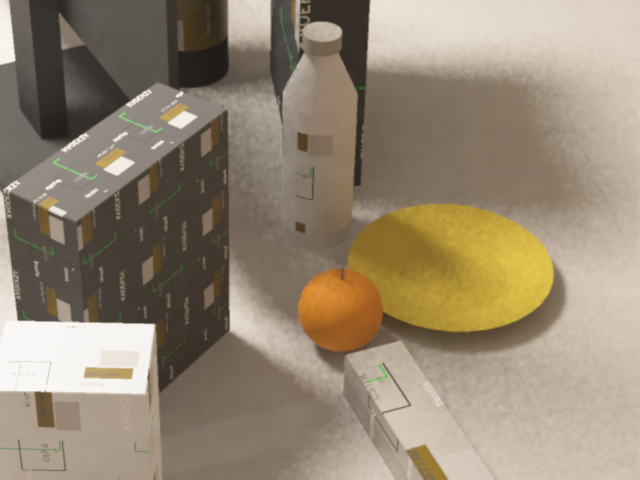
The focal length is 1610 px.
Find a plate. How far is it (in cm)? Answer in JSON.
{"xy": [453, 267], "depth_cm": 129.2}
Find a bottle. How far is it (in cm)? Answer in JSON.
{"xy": [318, 143], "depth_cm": 124.9}
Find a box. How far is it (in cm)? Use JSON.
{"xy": [131, 227], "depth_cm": 105.7}
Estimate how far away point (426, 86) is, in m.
1.516
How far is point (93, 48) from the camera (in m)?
1.294
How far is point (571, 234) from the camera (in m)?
1.338
